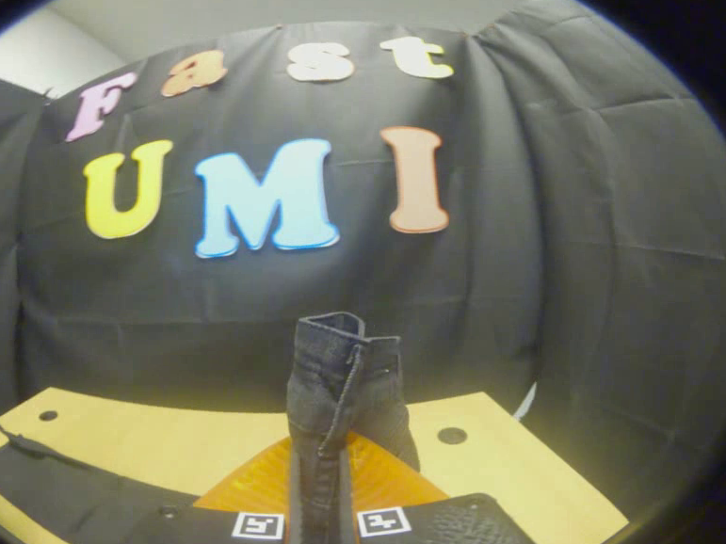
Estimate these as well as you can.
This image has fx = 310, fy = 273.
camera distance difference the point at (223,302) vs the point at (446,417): 11.7 cm.
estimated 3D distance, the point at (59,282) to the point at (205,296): 51.7 cm.
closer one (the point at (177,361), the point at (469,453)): The point at (469,453).
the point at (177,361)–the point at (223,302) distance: 21.0 cm.
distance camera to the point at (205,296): 59.1 cm.
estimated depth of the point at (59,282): 52.9 cm.
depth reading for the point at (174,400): 57.0 cm.
